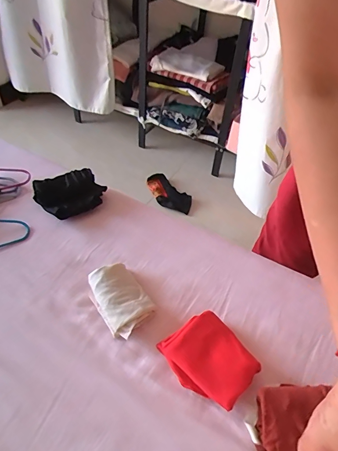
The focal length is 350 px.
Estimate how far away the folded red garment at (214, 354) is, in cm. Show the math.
Edges: (168, 336), (232, 409)
Actual size ~ 11.2 cm
Size in pixels = sqrt((232 - 168)**2 + (409 - 336)**2) = 97 px
Depth = focal length * actual size / size in pixels = 350 * 11.2 / 97 = 40.4 cm
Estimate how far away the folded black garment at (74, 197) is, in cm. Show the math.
Edges: (37, 203), (105, 186)
Actual size ~ 11.8 cm
Size in pixels = sqrt((105 - 37)**2 + (203 - 186)**2) = 70 px
Depth = focal length * actual size / size in pixels = 350 * 11.8 / 70 = 59.0 cm
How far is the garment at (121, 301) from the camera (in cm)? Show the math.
Edges: (97, 268), (136, 327)
Actual size ~ 9.1 cm
Size in pixels = sqrt((136 - 97)**2 + (327 - 268)**2) = 71 px
Depth = focal length * actual size / size in pixels = 350 * 9.1 / 71 = 44.9 cm
